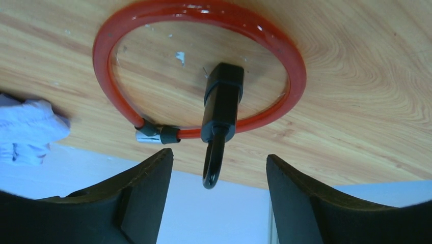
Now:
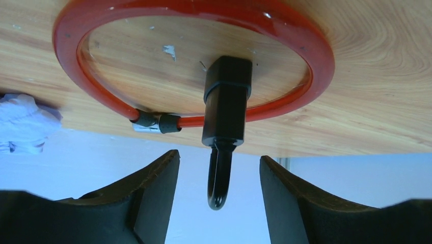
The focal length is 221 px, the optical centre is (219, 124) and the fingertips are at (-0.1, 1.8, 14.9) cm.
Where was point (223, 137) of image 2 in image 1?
[219, 121]
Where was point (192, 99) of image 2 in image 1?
[193, 109]
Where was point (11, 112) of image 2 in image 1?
[30, 114]
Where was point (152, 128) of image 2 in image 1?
[153, 138]
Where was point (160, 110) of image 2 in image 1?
[162, 122]
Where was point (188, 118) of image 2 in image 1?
[187, 131]
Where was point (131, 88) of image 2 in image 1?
[141, 94]
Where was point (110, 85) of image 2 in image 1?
[125, 91]
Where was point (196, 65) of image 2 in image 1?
[200, 71]
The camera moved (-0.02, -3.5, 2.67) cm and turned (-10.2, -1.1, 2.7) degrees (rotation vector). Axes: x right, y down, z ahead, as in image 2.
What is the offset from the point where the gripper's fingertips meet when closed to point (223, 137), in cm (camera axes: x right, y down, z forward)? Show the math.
Match in image 1: (219, 121)
Lens distortion: small
Without the rotation = (219, 121) rotated by (10.2, 1.1, -2.7) degrees = (222, 81)
Shift in y = 81 − 137 = -56 px
Pixels from centre = 81 − 124 = -43 px
Depth = (focal length × move down − pixels from centre × move ahead) / shift = (221 × (-3.5) − (-43) × 2.67) / (-56) = (-773.5 − (-114.81)) / (-56) = -658.69 / (-56) = 11.8 cm
Right of the camera = (x − centre x) × depth / focal length = (223 − 219) × 11.8 / 221 = 0.2 cm
Down from the camera = (y − centre y) × depth / focal length = (137 − 124) × 11.8 / 221 = 0.7 cm
Offset = (right, down, depth) − fingertips = (0.2, 0.7, 11.8) − (-0.1, 1.8, 14.9) = (0.3, -1.1, -3.1) cm
Is that point where the fingertips would close? no
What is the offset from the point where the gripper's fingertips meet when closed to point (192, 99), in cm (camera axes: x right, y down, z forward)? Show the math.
Match in image 1: (193, 109)
Lens distortion: small
Without the rotation = (193, 109) rotated by (10.2, 1.1, -2.7) degrees = (195, 70)
Shift in y = 70 − 99 = -29 px
Pixels from centre = 70 − 124 = -54 px
Depth = (focal length × move down − pixels from centre × move ahead) / shift = (221 × (-3.5) − (-54) × 2.67) / (-29) = (-773.5 − (-144.18)) / (-29) = -629.32 / (-29) = 21.7 cm
Right of the camera = (x − centre x) × depth / focal length = (192 − 219) × 21.7 / 221 = -2.7 cm
Down from the camera = (y − centre y) × depth / focal length = (99 − 124) × 21.7 / 221 = -2.5 cm
Offset = (right, down, depth) − fingertips = (-2.7, -2.5, 21.7) − (-0.1, 1.8, 14.9) = (-2.6, -4.3, 6.8) cm
Is that point where the fingertips would close? no
